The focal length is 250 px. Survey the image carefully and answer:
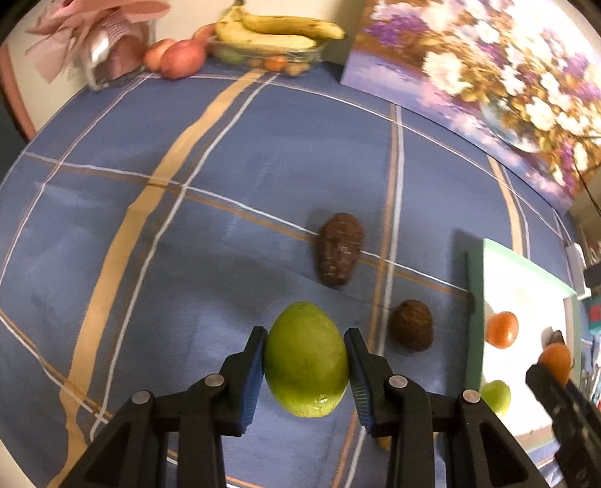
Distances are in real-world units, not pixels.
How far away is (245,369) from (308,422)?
0.107 m

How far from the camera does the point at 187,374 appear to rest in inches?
5.78

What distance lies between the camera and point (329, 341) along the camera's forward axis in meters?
0.095

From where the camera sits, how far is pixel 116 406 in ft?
0.400

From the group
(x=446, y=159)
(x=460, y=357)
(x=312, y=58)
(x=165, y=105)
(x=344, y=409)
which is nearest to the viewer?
(x=344, y=409)

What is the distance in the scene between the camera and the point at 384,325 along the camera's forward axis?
186 millimetres

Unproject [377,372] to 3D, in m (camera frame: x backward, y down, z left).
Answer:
(-0.078, 0.045, -0.027)

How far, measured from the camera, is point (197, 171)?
22.3cm

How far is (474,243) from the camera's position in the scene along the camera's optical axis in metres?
0.240

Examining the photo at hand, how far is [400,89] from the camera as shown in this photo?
32.5cm

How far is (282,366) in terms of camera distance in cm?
8.8

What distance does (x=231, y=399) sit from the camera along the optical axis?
65mm

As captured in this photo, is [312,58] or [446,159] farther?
[312,58]

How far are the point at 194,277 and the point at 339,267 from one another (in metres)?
0.111

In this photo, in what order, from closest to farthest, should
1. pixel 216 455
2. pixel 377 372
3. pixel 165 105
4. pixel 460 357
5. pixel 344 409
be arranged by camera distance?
1. pixel 216 455
2. pixel 377 372
3. pixel 344 409
4. pixel 460 357
5. pixel 165 105

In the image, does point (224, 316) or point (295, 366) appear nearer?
point (295, 366)

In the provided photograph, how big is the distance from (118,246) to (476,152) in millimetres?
515

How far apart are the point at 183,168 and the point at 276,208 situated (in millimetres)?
105

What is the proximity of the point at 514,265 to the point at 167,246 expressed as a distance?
37.6 cm

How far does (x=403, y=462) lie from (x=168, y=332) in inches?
6.76

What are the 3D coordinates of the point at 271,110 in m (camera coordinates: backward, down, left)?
(-0.281, -0.168, 0.036)

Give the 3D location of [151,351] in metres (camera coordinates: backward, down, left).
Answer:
(-0.149, 0.077, 0.111)
